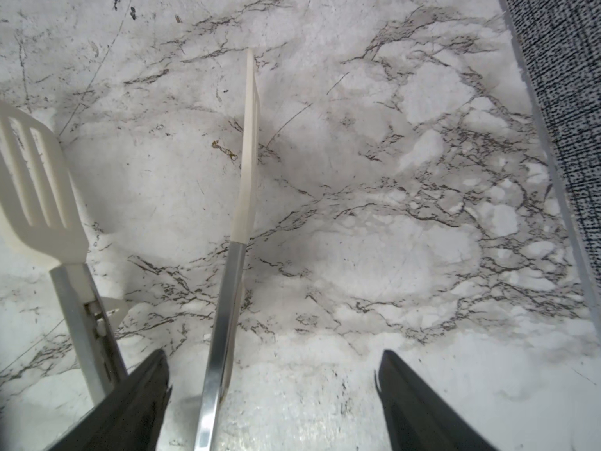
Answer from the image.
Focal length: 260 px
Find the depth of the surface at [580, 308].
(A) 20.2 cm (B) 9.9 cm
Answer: (A)
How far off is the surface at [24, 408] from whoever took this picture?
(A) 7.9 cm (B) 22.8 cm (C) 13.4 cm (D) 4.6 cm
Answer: (C)
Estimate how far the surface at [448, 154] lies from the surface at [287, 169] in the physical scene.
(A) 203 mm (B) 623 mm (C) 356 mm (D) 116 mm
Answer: (D)
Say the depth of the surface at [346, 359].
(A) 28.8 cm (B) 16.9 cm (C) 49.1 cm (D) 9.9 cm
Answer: (B)
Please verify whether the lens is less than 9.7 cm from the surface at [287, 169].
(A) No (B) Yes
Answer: (A)
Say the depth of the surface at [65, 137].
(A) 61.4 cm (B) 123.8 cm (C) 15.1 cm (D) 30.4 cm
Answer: (C)
